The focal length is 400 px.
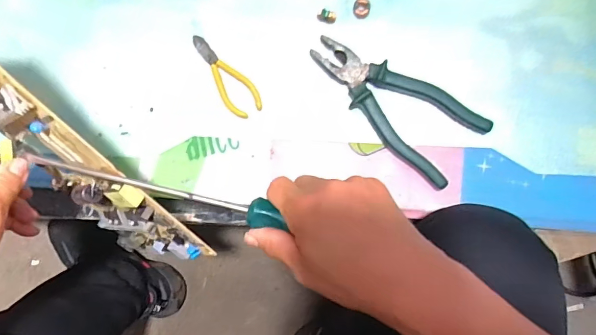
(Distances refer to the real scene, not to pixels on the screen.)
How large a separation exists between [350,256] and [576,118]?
32.2cm

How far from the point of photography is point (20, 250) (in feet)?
2.38

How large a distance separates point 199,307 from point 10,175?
471 mm

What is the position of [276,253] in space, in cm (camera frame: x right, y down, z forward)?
(-1.5, 6.1, 28.7)

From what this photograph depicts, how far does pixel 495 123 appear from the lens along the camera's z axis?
0.42 meters

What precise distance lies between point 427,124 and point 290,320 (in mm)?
436

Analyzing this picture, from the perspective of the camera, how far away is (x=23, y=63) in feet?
1.47

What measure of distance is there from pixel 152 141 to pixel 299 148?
16.2cm

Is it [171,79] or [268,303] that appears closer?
[171,79]

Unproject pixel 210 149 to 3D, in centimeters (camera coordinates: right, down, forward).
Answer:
(-9.6, -1.9, 44.1)

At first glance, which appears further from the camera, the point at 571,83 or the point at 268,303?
the point at 268,303

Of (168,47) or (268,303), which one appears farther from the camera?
(268,303)

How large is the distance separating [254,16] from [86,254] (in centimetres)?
47.5

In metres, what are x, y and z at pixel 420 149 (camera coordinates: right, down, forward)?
(0.134, -0.019, 0.440)

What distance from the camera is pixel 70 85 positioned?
44.8 cm

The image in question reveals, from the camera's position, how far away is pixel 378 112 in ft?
1.37

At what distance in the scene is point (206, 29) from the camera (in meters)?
0.45

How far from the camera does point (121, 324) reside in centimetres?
52.6

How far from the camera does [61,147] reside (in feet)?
1.06

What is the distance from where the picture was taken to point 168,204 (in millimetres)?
448

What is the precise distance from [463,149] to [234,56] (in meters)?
0.27
